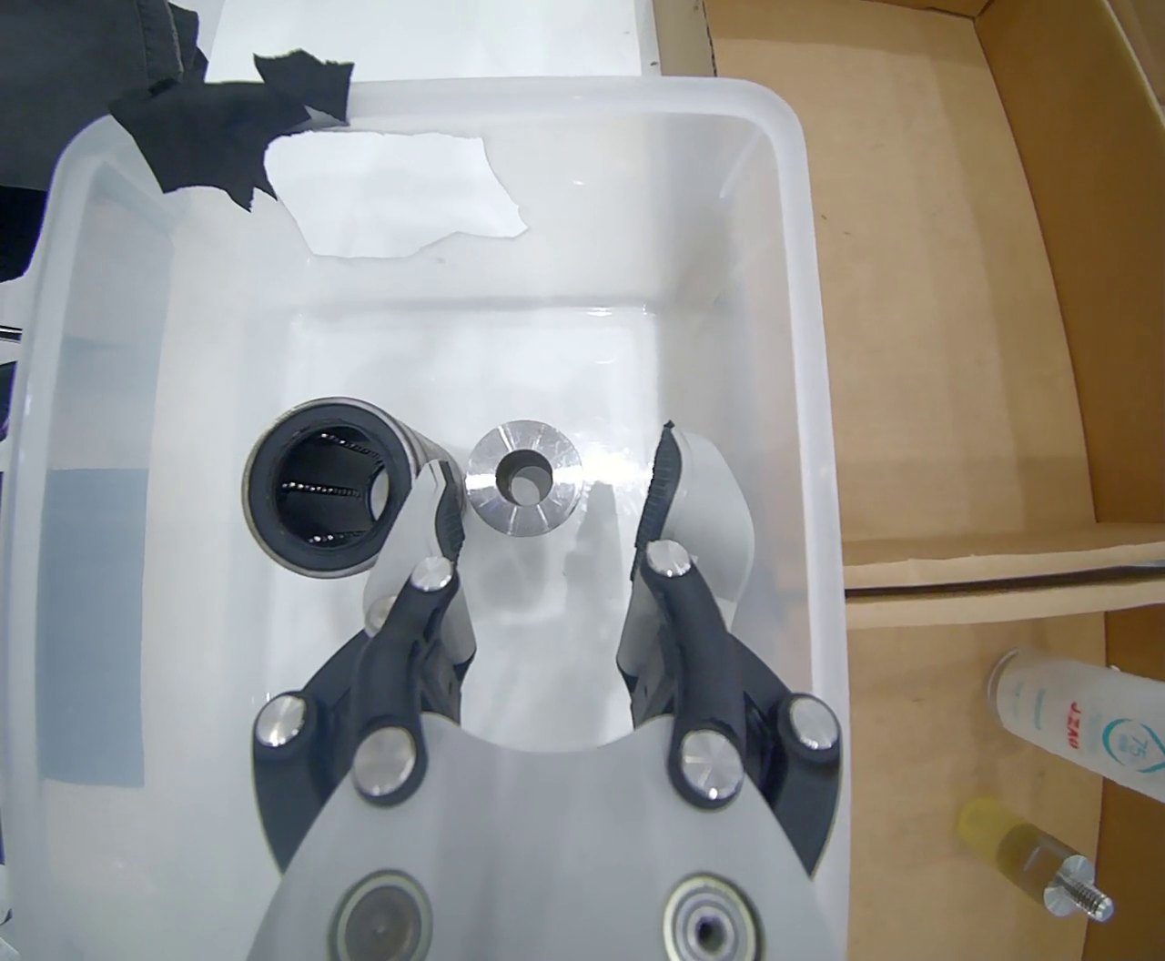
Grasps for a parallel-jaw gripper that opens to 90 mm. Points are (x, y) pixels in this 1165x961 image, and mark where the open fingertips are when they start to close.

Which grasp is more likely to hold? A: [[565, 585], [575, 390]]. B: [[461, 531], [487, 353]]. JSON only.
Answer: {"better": "A", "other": "blocked"}

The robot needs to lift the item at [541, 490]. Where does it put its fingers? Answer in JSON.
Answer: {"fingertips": [[522, 382], [533, 590]]}

